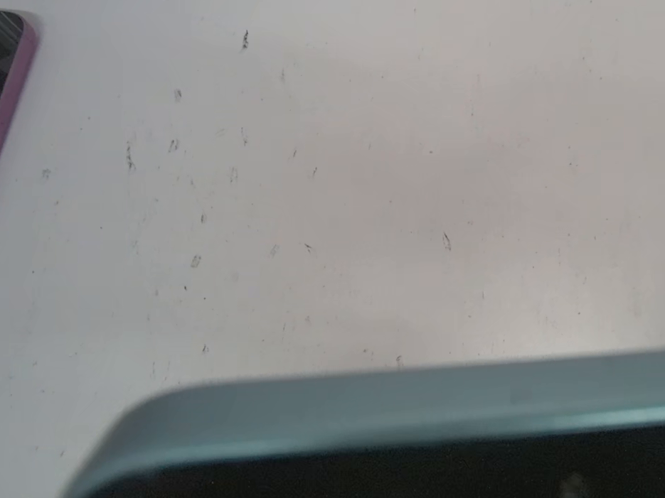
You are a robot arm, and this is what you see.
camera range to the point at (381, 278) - 26.4 centimeters
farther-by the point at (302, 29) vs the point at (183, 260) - 4.4 centimeters
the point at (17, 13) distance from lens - 33.3 centimeters
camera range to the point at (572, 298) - 24.5 centimeters
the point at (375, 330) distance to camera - 25.6 centimeters
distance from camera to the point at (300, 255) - 27.4 centimeters
